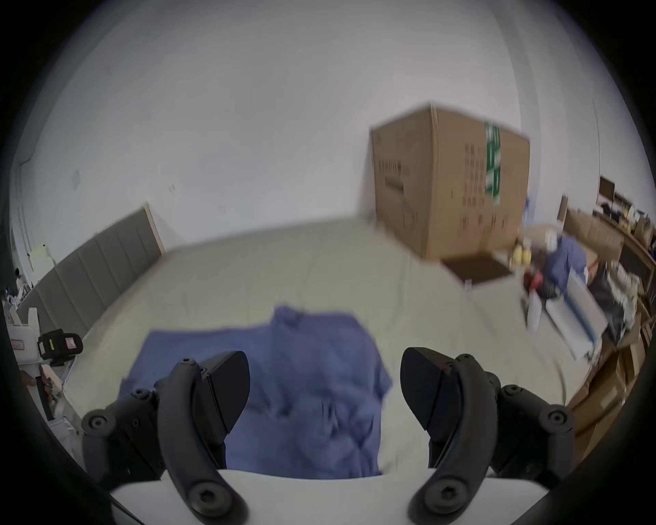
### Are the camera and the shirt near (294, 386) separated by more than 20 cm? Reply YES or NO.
YES.

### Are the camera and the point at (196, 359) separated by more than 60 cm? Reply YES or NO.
NO.

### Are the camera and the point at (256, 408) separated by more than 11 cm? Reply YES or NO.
YES.

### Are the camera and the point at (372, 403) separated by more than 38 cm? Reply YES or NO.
NO.

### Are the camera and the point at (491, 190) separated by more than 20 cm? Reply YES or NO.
YES.

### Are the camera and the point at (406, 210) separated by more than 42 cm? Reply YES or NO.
YES.

